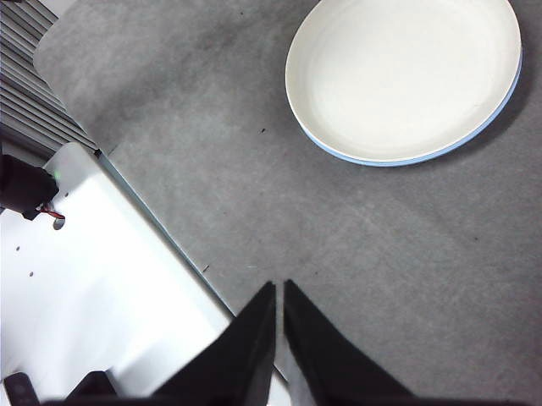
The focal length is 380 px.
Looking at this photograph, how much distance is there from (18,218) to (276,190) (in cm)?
36.8

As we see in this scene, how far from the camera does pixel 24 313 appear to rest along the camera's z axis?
17.63 inches

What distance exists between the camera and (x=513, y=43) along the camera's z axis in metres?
0.315

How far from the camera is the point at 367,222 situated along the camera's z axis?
1.096 ft

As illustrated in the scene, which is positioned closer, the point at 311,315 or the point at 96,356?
the point at 311,315

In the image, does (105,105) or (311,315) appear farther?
(105,105)

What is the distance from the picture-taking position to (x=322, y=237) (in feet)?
1.132

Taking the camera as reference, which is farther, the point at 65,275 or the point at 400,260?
the point at 65,275

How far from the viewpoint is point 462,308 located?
0.285 meters

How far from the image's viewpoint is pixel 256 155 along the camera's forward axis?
0.404m

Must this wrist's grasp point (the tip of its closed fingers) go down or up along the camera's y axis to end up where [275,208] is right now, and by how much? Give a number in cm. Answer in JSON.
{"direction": "up", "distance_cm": 2.3}

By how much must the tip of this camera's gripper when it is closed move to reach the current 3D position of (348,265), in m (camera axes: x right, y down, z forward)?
(0.060, 0.025, 0.204)

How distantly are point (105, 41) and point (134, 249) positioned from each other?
34.8 cm

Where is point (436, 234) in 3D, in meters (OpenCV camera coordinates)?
(0.128, 0.027, 0.308)

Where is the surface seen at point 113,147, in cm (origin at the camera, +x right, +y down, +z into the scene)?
(-21.0, -6.9, 48.9)

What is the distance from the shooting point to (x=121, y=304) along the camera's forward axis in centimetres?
39.9

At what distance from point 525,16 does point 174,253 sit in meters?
0.404

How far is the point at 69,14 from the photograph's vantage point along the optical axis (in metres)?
0.637

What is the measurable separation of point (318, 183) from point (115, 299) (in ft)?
0.804

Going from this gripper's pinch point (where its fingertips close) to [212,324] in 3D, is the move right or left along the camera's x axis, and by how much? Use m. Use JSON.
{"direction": "left", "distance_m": 0.062}

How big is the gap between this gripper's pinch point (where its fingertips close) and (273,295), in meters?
0.010

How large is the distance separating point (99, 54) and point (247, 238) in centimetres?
39.7

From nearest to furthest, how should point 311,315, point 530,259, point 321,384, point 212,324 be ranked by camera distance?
point 321,384 → point 311,315 → point 530,259 → point 212,324

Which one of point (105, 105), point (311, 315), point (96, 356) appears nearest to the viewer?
point (311, 315)

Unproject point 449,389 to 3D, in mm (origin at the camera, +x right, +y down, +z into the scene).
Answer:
(121, 133, 272)

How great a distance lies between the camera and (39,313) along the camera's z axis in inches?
17.28

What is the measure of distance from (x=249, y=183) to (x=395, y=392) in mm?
336
